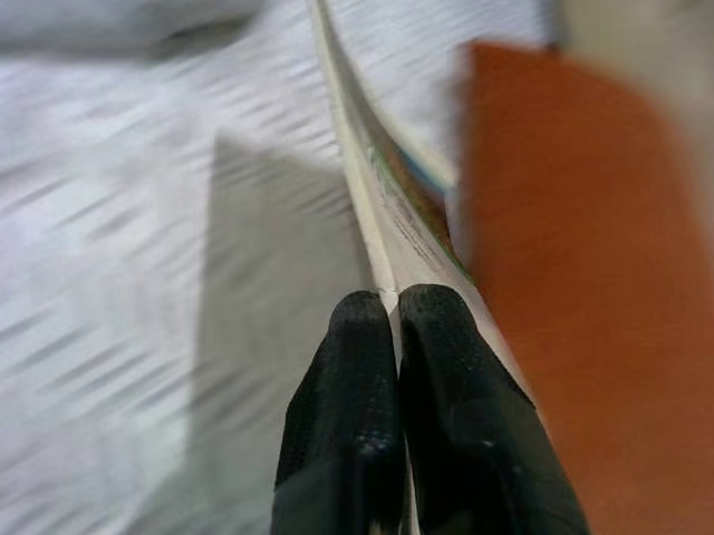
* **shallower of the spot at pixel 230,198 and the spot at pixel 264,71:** spot at pixel 230,198
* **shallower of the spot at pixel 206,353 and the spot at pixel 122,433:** spot at pixel 122,433
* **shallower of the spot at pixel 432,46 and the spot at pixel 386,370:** spot at pixel 386,370
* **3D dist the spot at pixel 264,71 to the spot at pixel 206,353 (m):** 0.217
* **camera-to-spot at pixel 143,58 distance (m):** 0.285
